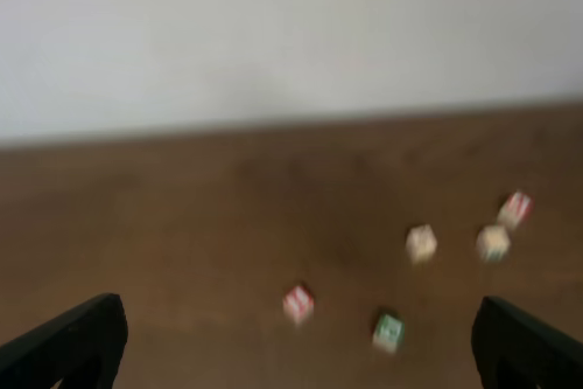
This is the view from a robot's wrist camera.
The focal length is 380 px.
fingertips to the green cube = right: 12.0 centimeters, down: 30.5 centimeters, forward: 27.7 centimeters
